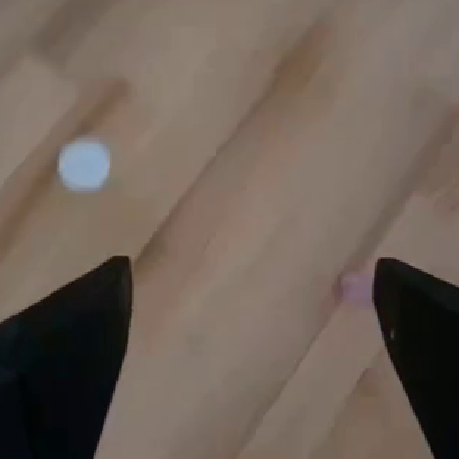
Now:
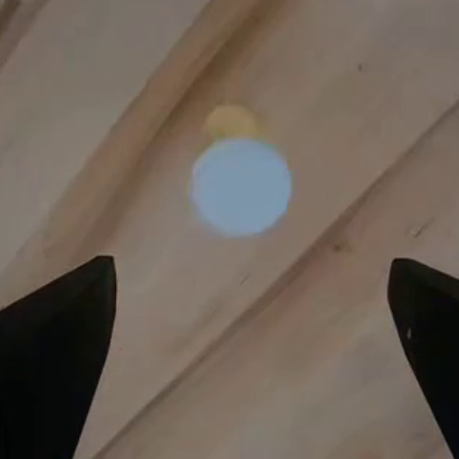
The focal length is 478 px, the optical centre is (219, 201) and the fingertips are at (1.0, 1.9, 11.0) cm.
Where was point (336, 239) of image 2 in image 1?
[157, 245]
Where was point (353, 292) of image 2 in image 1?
[173, 283]
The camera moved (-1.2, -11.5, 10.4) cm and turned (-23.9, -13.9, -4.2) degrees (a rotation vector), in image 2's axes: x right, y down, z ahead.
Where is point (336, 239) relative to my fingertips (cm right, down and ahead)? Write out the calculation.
Same point in image 1: (157, 245)
Lens distortion: small
Corrected for the turn = (157, 245) rotated by (23.9, 13.9, 4.2) degrees = (280, 38)
Disparity in y = 38 − 239 = -201 px
Pixels from centre = 38 − 201 = -163 px
Depth = (focal length × move down − pixels from centre × move ahead) / disparity = (478 × (-11.5) − (-163) × 10.4) / (-201) = (-5497 − (-1695.2)) / (-201) = -3801.8 / (-201) = 18.9 cm
Right of the camera = (x − centre x) × depth / focal length = (336 − 219) × 18.9 / 478 = 4.6 cm
Down from the camera = (y − centre y) × depth / focal length = (239 − 201) × 18.9 / 478 = 1.5 cm
Offset = (right, down, depth) − fingertips = (4.6, 1.5, 18.9) − (1.0, 1.9, 11.0) = (3.6, -0.4, 7.9) cm
Would closing now pinch that exact spot? no
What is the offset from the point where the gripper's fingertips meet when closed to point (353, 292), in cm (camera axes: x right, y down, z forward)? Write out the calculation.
Same point in image 1: (173, 283)
Lens distortion: small
Corrected for the turn = (173, 283) rotated by (23.9, 13.9, 4.2) degrees = (293, 80)
Disparity in y = 80 − 292 = -212 px
Pixels from centre = 80 − 201 = -121 px
Depth = (focal length × move down − pixels from centre × move ahead) / disparity = (478 × (-11.5) − (-121) × 10.4) / (-212) = (-5497 − (-1258.4)) / (-212) = -4238.6 / (-212) = 20.0 cm
Right of the camera = (x − centre x) × depth / focal length = (353 − 219) × 20.0 / 478 = 5.6 cm
Down from the camera = (y − centre y) × depth / focal length = (292 − 201) × 20.0 / 478 = 3.8 cm
Offset = (right, down, depth) − fingertips = (5.6, 3.8, 20.0) − (1.0, 1.9, 11.0) = (4.6, 1.9, 9.0) cm
Would closing now pinch that exact spot? no
